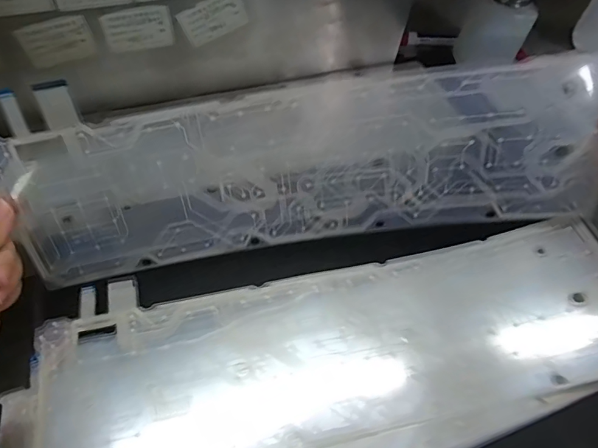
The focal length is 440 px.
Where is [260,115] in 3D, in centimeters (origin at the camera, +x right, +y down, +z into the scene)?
(-2.8, -7.4, 30.4)

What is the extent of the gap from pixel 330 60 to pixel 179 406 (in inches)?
14.78

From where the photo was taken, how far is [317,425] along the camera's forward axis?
0.29 metres

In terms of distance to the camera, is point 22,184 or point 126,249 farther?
point 126,249

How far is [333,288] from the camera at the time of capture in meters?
0.35

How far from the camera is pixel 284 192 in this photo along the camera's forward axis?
1.106 ft

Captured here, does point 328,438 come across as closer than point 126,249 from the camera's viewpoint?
Yes

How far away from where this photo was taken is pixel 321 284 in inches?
13.68

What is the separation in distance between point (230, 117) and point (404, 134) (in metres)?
0.12

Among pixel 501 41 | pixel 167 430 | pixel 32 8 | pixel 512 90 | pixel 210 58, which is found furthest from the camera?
pixel 501 41

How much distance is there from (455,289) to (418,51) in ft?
1.08

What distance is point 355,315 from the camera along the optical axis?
336mm

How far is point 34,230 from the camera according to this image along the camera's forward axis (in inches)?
11.94

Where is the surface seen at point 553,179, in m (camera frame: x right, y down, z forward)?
(0.187, -0.032, 0.344)

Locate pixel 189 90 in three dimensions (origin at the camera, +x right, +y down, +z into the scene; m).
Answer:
(-0.115, -0.139, 0.456)

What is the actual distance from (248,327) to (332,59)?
1.013ft

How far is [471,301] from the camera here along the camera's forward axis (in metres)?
0.35

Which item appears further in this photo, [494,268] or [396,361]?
[494,268]

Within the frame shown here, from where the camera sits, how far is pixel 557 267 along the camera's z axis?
356 millimetres

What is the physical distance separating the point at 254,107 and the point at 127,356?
7.83 inches

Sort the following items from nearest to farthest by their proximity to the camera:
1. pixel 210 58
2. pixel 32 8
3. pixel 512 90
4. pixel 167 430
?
1. pixel 167 430
2. pixel 512 90
3. pixel 32 8
4. pixel 210 58

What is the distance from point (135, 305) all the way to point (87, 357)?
0.05m

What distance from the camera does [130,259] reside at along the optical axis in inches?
13.29
